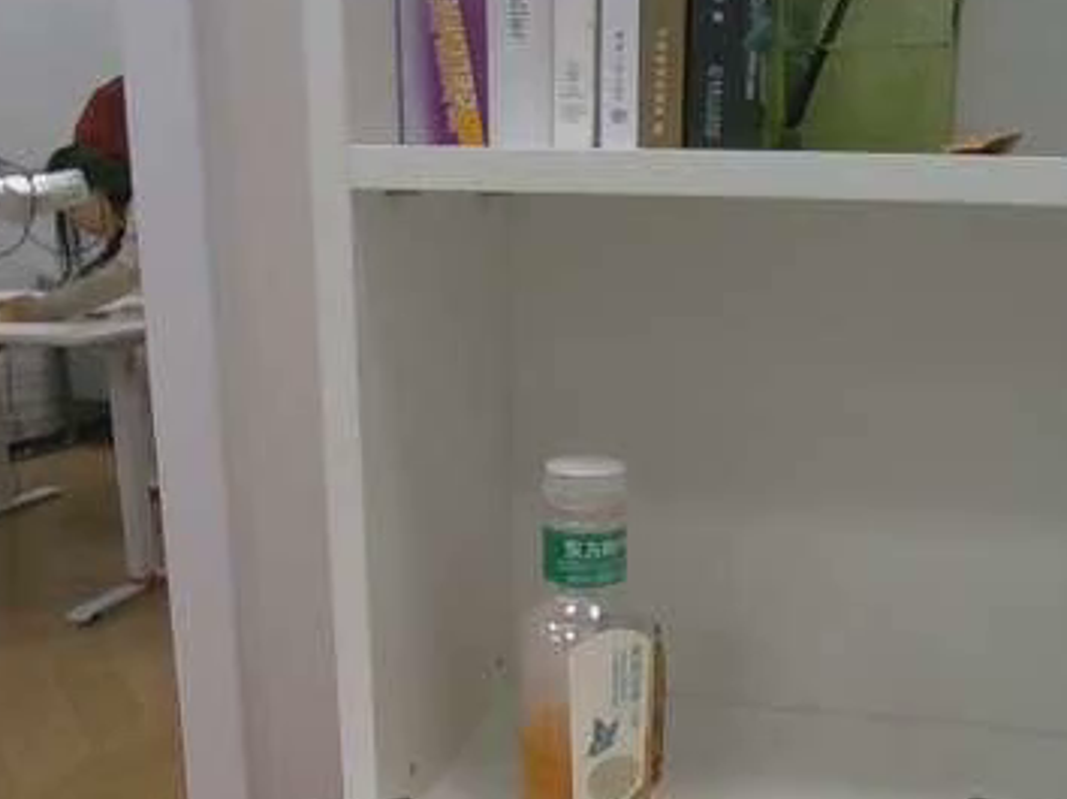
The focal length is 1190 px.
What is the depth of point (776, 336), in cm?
72.9
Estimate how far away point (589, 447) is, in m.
0.77
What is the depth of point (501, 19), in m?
0.54
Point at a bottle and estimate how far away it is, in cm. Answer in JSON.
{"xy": [589, 722], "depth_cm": 57.2}
